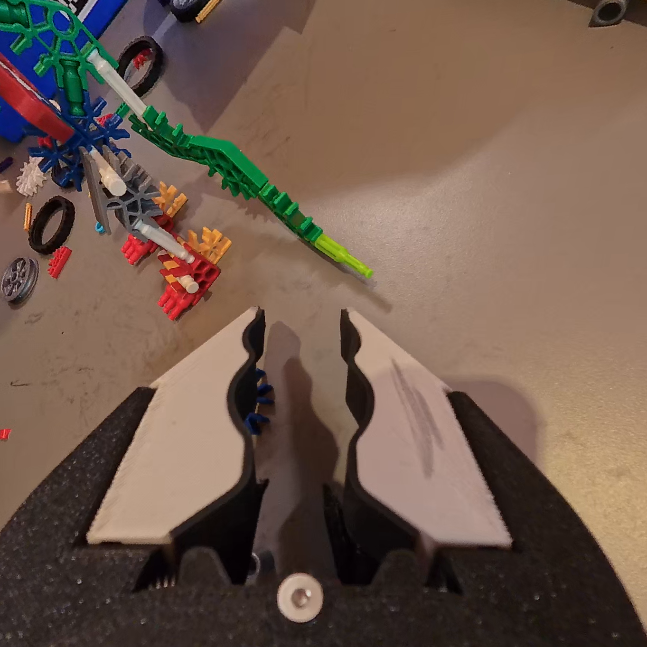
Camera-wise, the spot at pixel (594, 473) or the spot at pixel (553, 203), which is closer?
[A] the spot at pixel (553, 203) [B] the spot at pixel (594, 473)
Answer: B
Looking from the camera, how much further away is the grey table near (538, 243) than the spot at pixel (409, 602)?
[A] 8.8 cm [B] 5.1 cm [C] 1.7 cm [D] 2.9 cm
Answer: A
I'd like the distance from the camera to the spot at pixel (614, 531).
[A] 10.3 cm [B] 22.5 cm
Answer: A
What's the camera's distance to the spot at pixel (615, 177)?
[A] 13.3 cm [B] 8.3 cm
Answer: A
